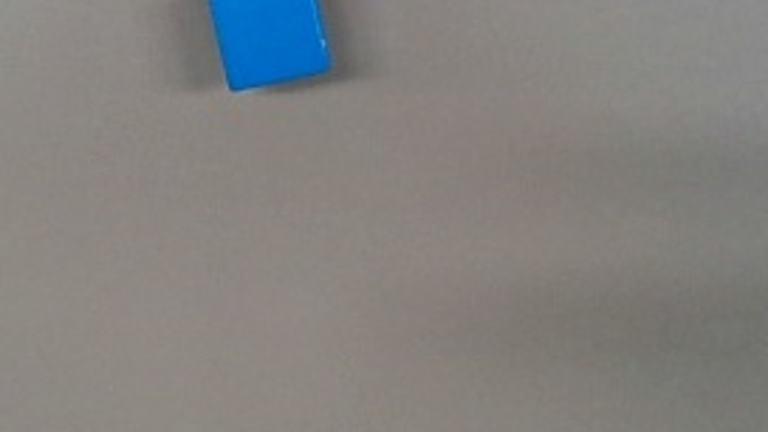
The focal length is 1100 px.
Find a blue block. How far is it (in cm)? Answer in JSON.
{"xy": [269, 18], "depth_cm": 51.6}
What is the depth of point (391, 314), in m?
0.593
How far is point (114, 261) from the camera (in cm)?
59.4
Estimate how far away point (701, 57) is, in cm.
56.0
